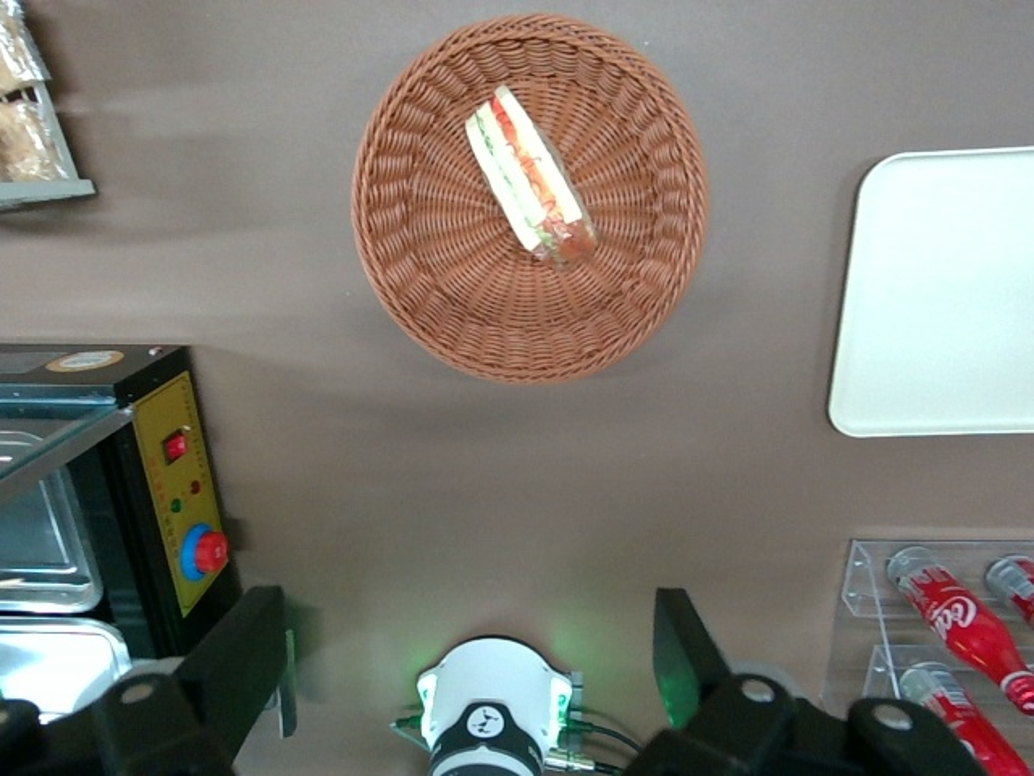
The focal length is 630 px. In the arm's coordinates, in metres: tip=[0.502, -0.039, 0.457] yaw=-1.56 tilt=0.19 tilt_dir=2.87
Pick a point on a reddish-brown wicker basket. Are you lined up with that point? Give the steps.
Reddish-brown wicker basket: pixel (511, 319)
Where the gripper would land: (530, 288)
Gap right in the picture: about -0.018 m
Gap up in the picture: about -0.029 m
Picture right, in the arm's axes = (cos(yaw), sin(yaw)) = (cos(-1.56), sin(-1.56)) = (0.011, -1.000)
Picture up, in the arm's axes = (-sin(yaw), cos(yaw)) = (1.000, 0.011)
Move = gap right * picture right + gap up * picture up = -0.018 * (0.011, -1.000) + (-0.029) * (1.000, 0.011) = (-0.029, 0.018) m
New position = tip + move = (0.502, -0.039) + (-0.029, 0.018) = (0.473, -0.021) m
Length of the move = sqrt((-0.029)^2 + 0.018^2) = 0.034 m
Lined up (within 0.02 m)? 0.034 >= 0.02, so no
